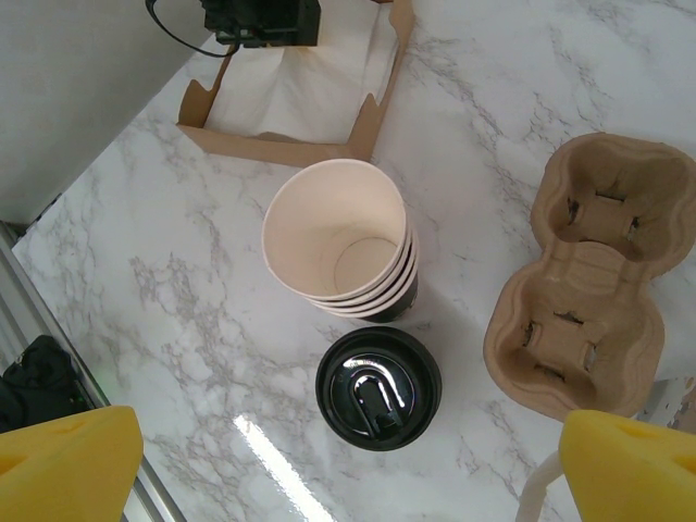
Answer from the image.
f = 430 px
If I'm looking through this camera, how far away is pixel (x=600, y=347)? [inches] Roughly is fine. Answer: about 12 inches
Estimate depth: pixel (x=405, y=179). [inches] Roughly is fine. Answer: about 17 inches
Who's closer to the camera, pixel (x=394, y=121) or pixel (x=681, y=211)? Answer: pixel (x=681, y=211)
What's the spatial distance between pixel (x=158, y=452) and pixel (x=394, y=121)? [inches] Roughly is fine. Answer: about 16 inches
